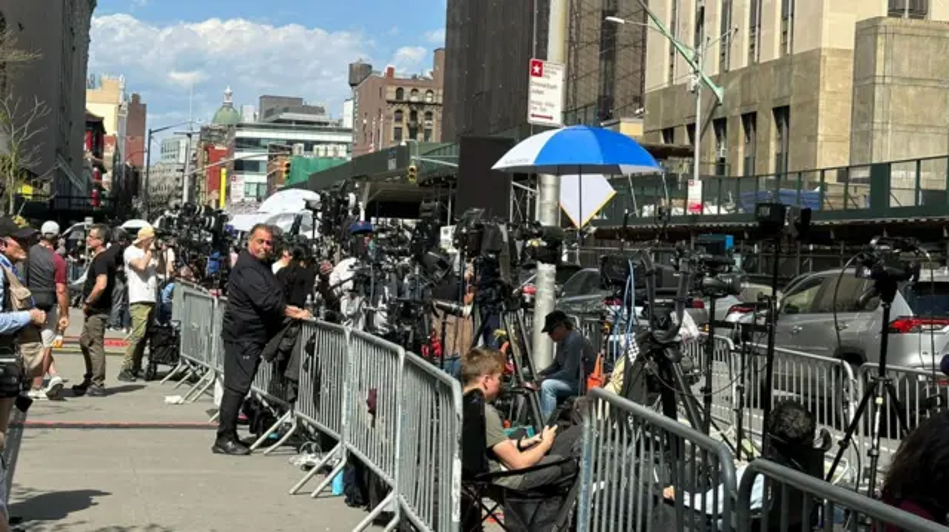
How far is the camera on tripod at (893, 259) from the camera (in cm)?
762.5
